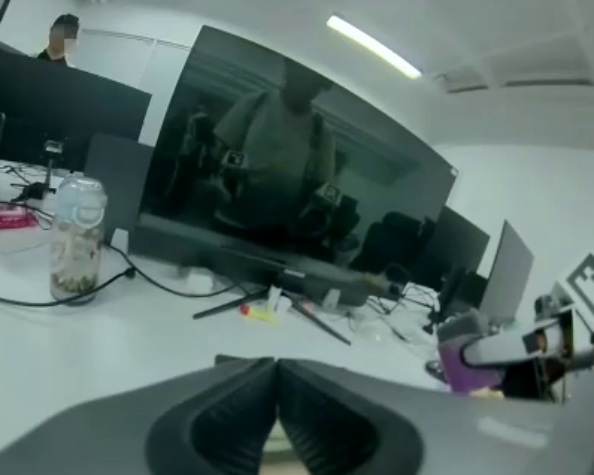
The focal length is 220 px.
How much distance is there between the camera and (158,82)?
2217 millimetres

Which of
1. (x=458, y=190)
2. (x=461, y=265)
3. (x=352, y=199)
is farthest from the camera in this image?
(x=458, y=190)

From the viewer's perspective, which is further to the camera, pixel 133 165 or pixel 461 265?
pixel 461 265

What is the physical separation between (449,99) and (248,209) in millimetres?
4454

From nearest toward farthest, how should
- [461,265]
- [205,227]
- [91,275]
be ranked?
[91,275], [205,227], [461,265]

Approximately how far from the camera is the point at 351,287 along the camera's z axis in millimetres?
510

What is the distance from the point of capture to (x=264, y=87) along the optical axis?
1.081 feet

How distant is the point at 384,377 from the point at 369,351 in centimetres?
7.9

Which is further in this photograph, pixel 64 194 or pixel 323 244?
pixel 323 244

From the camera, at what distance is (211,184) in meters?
0.35

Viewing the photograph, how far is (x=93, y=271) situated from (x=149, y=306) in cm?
11.1

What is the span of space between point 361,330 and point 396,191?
34.9 centimetres

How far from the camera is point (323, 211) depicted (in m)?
0.43

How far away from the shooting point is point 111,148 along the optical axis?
1.231 ft

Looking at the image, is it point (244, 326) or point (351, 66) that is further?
point (351, 66)

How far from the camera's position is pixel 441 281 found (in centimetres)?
101.7

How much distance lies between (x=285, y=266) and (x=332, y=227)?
0.391ft

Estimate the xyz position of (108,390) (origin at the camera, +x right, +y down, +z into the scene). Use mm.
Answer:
(-197, 164, 161)

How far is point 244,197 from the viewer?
1.236 feet

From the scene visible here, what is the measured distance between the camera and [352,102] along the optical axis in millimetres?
381

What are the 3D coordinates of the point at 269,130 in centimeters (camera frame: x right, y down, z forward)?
(-4.3, -17.8, 35.4)

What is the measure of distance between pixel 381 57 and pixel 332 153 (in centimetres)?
374.8

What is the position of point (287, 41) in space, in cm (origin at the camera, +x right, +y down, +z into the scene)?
(-6.8, -262.7, 249.1)
